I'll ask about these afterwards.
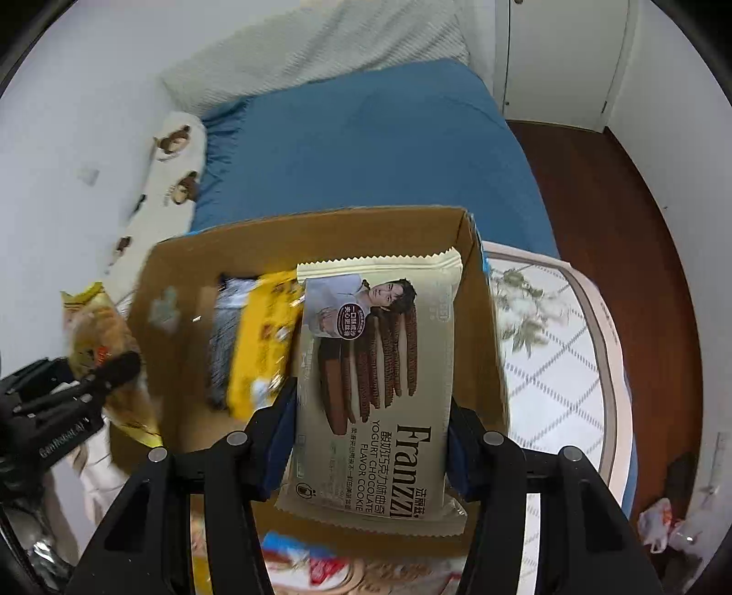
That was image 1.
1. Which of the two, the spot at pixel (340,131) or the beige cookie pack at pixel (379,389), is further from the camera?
the spot at pixel (340,131)
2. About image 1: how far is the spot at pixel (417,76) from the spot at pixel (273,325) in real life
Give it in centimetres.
116.5 centimeters
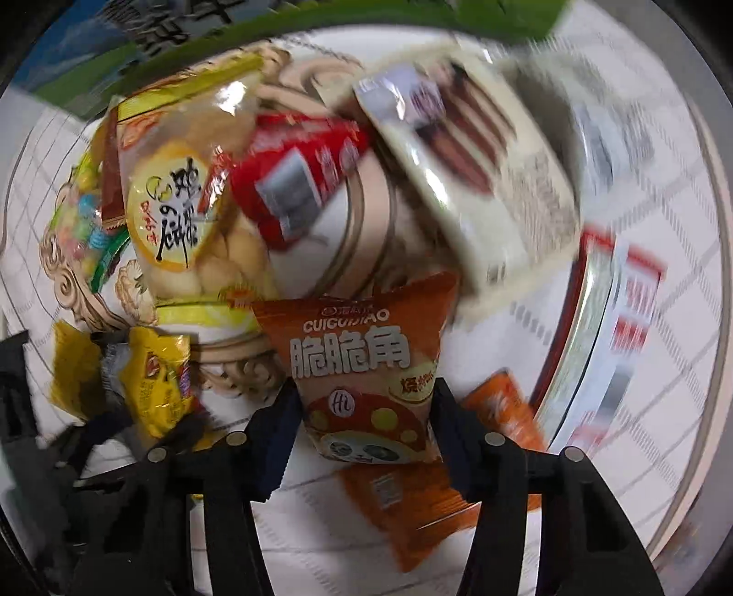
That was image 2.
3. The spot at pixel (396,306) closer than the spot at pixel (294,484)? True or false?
true
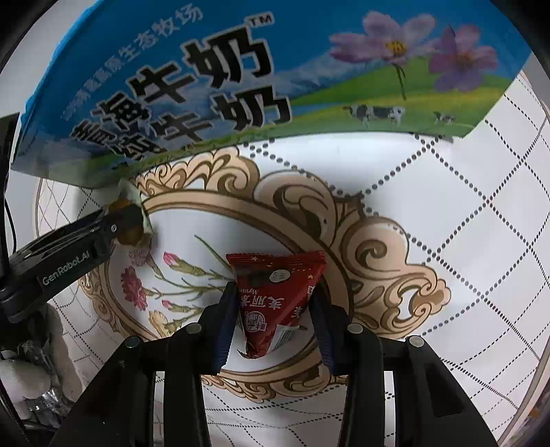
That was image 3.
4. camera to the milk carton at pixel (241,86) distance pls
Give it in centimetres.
6.8 centimeters
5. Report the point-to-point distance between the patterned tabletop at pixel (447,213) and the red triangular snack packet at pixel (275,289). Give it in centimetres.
11.3 centimeters
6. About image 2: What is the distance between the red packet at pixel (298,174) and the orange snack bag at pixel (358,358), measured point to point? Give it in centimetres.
7.0 centimeters
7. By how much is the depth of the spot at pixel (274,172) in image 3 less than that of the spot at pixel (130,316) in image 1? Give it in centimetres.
10.0 centimeters
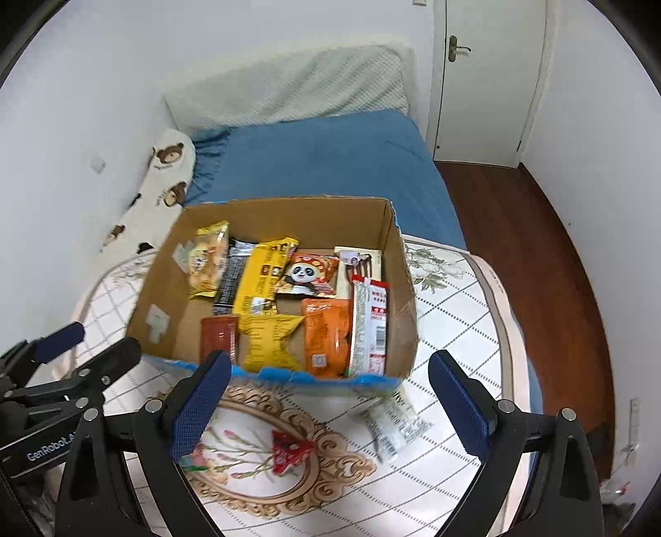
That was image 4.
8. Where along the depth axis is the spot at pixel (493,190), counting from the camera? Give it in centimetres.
144.2 centimeters
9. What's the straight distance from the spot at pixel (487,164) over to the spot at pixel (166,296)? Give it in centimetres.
215.0 centimeters
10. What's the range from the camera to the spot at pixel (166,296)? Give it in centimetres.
32.1 centimeters
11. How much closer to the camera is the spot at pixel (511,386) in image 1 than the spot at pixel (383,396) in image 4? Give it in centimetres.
4.9 centimeters
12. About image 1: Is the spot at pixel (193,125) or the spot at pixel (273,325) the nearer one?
the spot at pixel (273,325)
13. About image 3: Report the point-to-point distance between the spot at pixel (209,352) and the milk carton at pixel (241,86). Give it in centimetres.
10.1 centimeters
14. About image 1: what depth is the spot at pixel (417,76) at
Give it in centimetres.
84.6 centimeters
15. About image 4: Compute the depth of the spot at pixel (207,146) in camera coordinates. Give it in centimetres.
124.5 centimeters
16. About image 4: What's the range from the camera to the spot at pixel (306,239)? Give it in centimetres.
40.5 centimeters
